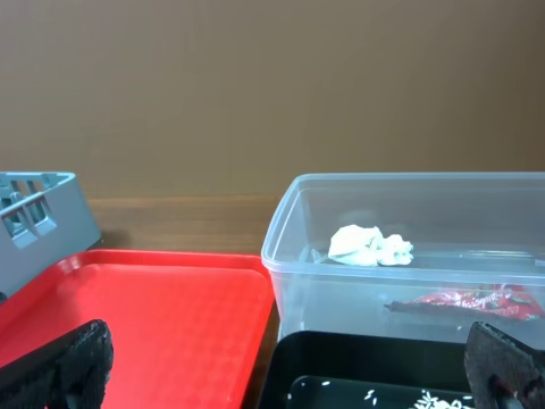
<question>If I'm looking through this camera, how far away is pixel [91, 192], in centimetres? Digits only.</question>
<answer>71.2</answer>
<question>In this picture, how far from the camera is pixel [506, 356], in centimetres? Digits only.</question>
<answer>7.5</answer>
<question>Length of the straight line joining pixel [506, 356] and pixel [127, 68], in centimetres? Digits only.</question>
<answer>63.4</answer>
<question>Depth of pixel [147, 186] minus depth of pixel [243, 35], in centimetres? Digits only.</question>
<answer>14.9</answer>
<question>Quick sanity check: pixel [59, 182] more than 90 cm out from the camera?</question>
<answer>No.</answer>
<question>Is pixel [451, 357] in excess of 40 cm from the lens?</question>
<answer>No.</answer>
